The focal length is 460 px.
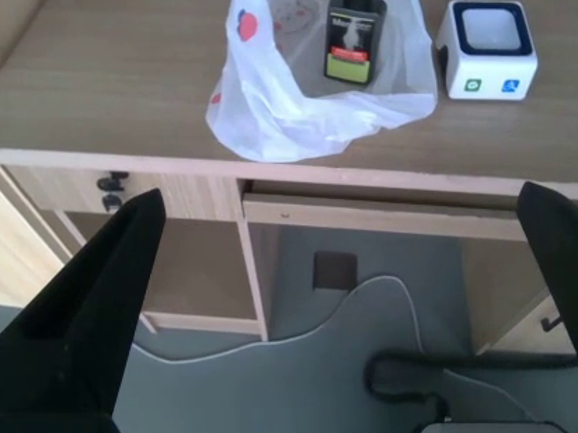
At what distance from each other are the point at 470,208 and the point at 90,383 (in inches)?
23.09

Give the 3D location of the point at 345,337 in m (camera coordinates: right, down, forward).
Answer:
(0.139, 0.298, 1.140)

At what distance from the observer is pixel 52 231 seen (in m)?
0.802

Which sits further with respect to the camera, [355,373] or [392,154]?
[355,373]

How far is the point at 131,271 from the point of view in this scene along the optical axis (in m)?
0.109

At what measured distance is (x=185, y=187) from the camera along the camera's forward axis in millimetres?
590

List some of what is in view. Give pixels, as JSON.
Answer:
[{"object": "bag", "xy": [296, 80]}]

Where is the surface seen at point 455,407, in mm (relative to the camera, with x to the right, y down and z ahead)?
(381, 439, 1059)

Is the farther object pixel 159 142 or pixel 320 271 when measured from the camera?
pixel 320 271

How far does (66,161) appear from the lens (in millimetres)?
540

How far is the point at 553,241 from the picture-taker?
0.363 feet

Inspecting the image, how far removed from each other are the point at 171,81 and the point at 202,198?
0.499 feet

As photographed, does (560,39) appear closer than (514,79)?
No

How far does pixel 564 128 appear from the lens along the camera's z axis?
55.3cm

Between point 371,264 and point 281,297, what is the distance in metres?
0.257

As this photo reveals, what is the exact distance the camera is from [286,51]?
0.629 m

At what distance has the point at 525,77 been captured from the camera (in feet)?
1.799

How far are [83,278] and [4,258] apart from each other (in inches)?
36.44
